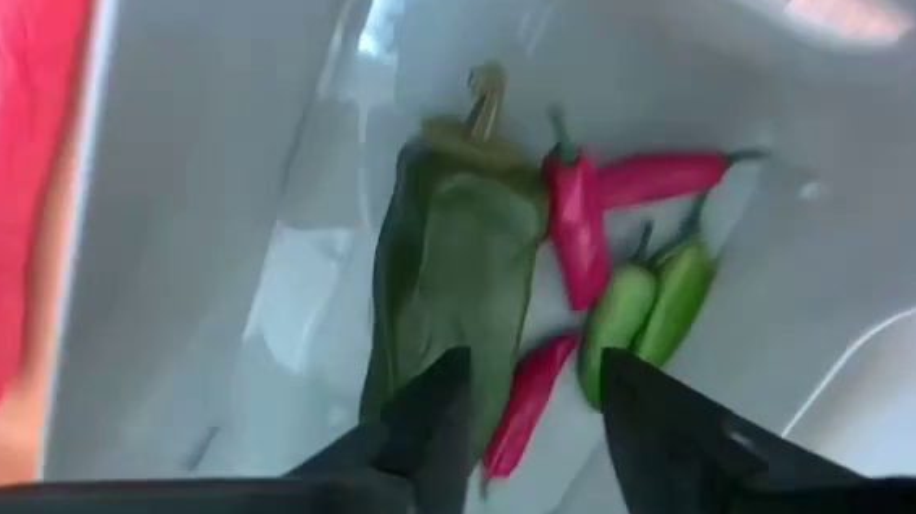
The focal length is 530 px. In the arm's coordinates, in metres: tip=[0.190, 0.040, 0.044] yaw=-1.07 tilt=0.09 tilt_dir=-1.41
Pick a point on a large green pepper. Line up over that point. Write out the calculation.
Large green pepper: pixel (463, 223)
Going straight down, the gripper lands at: (521, 323)
Gap right in the picture ≈ -0.014 m
Gap up in the picture ≈ 0.026 m
Picture right, in the arm's axes = (cos(yaw), sin(yaw)) = (cos(-1.07), sin(-1.07)) = (0.480, -0.877)
Picture up, in the arm's axes = (-sin(yaw), cos(yaw)) = (0.877, 0.480)
Move = gap right * picture right + gap up * picture up = -0.014 * (0.480, -0.877) + 0.026 * (0.877, 0.480) = (0.016, 0.025) m
Target = tip + move = (0.190, 0.040) + (0.016, 0.025) = (0.206, 0.065) m
Distance to move = sqrt(0.016^2 + 0.025^2) = 0.030 m
Already lined up (within 0.02 m)? 0.030 >= 0.02, so no
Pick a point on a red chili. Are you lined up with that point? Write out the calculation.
Red chili: pixel (575, 231)
Going straight down, the gripper lands at: (521, 323)
Gap right in the picture ≈ 0.015 m
Gap up in the picture ≈ 0.020 m
Picture right, in the arm's axes = (cos(yaw), sin(yaw)) = (cos(-1.07), sin(-1.07)) = (0.480, -0.877)
Picture up, in the arm's axes = (-sin(yaw), cos(yaw)) = (0.877, 0.480)
Move = gap right * picture right + gap up * picture up = 0.015 * (0.480, -0.877) + 0.020 * (0.877, 0.480) = (0.025, -0.004) m
Target = tip + move = (0.190, 0.040) + (0.025, -0.004) = (0.215, 0.036) m
Distance to move = sqrt(0.025^2 + (-0.004)^2) = 0.025 m
Lined up (within 0.02 m)? 0.025 >= 0.02, so no
